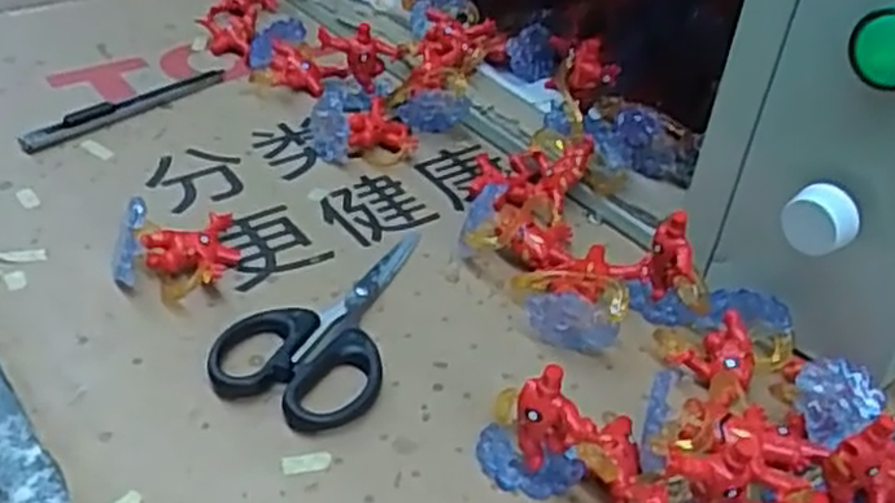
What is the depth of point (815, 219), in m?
0.34
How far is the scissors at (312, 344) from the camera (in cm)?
38.3
